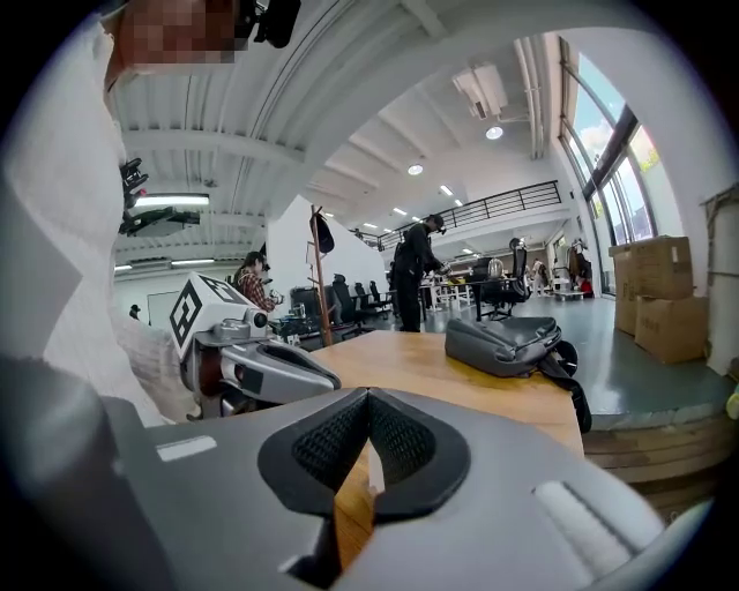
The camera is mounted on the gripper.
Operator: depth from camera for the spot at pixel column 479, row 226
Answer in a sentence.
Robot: The distance between the lens and the spot at pixel column 479, row 226 is 487 cm.
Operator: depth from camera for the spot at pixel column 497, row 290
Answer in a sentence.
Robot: The distance between the lens and the spot at pixel column 497, row 290 is 208 cm.
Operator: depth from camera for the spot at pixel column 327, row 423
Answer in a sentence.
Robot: The distance between the lens and the spot at pixel column 327, row 423 is 6 cm.
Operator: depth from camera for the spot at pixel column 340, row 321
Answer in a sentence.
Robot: The distance between the lens and the spot at pixel column 340, row 321 is 292 cm.
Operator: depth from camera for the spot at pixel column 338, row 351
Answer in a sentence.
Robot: The distance between the lens and the spot at pixel column 338, row 351 is 88 cm.
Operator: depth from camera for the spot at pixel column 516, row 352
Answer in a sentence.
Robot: The distance between the lens and the spot at pixel column 516, row 352 is 39 cm.
